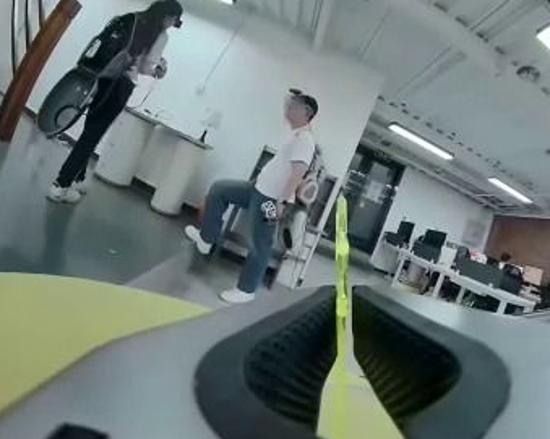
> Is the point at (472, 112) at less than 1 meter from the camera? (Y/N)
N.
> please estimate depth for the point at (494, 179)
2.92 meters.
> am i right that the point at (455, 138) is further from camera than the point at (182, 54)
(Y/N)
Y.
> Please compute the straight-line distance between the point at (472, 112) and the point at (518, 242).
3.58 meters.
